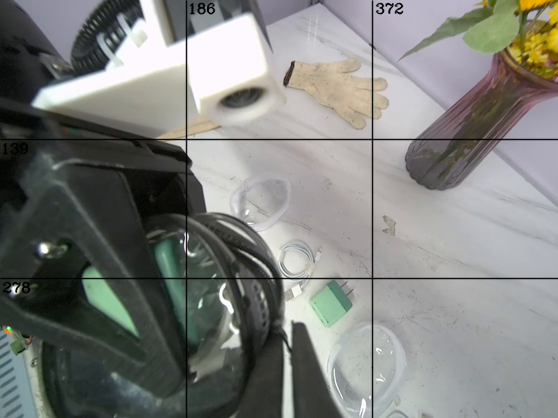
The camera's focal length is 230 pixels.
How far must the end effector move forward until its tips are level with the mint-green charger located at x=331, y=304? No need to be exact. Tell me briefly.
The mint-green charger located at x=331, y=304 is 6in ahead.
